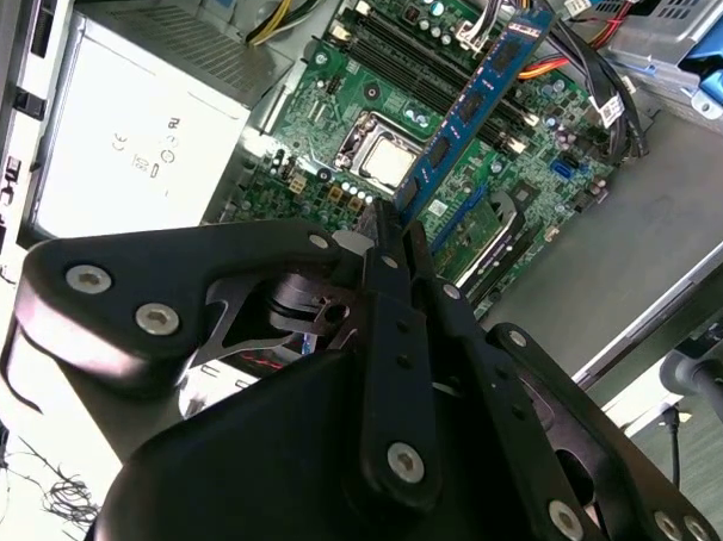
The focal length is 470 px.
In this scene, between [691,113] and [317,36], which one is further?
[317,36]

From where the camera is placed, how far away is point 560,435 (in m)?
0.10

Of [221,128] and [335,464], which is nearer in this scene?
[335,464]

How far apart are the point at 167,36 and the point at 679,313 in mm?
304

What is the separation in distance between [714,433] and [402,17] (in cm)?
228.8

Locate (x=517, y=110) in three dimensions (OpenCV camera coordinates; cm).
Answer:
(11.2, -11.5, 33.7)

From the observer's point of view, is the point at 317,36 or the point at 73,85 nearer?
the point at 73,85

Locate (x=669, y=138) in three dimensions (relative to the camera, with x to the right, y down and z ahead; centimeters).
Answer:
(21.9, -9.4, 33.3)

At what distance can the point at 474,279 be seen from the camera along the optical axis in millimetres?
344

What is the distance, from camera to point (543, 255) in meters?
0.41

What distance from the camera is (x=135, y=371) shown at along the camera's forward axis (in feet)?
0.23

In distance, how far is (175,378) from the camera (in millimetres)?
74

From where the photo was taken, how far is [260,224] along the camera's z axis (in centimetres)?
11.0

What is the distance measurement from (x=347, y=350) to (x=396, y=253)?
51 millimetres

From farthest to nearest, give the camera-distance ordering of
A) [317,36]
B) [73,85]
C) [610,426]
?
[317,36] > [73,85] > [610,426]

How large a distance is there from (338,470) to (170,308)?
37mm

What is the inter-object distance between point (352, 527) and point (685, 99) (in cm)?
26.6

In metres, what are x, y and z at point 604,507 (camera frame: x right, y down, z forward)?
(0.046, 0.045, 0.090)

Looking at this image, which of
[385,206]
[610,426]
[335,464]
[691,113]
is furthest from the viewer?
[691,113]

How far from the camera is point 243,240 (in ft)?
0.33

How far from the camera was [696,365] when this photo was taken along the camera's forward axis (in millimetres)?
478

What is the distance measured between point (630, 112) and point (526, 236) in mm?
129

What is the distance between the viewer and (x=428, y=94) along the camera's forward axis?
0.34 m
